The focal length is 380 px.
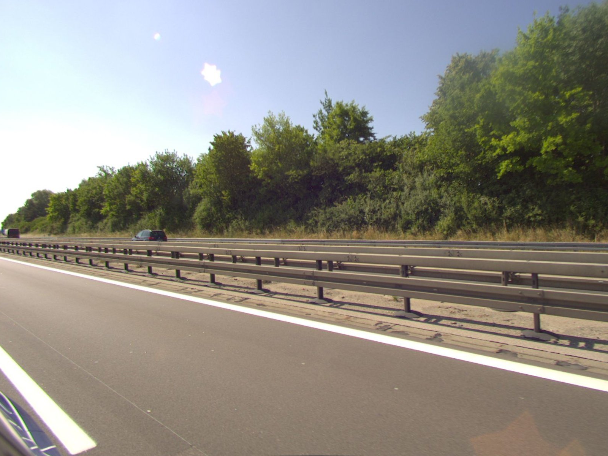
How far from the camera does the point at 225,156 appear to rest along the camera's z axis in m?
39.4

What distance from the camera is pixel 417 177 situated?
27318 mm

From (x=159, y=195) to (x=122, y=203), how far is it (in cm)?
1391

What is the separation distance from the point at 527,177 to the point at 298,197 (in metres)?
19.3

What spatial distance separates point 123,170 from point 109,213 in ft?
25.6

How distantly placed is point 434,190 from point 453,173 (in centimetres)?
176

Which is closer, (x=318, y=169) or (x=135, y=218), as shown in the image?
(x=318, y=169)

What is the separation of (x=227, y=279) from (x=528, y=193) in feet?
58.7

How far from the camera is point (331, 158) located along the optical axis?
32717 mm

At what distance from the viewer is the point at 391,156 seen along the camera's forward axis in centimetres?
3163

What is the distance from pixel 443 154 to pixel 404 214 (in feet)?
16.1

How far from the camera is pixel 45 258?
23969mm

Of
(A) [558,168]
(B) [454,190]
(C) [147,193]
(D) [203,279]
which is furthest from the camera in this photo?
(C) [147,193]

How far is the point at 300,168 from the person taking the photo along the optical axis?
3556 cm

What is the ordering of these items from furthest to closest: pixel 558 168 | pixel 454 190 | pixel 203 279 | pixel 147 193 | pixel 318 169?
pixel 147 193 → pixel 318 169 → pixel 454 190 → pixel 558 168 → pixel 203 279

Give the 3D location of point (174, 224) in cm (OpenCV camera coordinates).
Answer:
(-1688, -43, 5012)

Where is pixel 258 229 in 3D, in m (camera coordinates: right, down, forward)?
(-4.44, 0.12, 37.28)

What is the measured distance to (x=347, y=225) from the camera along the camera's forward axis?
29532mm

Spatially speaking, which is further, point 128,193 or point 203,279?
point 128,193

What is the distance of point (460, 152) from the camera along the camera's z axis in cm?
2295

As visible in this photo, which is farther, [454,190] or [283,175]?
[283,175]

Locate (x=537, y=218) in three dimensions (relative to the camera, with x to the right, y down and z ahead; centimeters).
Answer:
(1295, -51, 2054)

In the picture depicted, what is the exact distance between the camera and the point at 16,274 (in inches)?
614
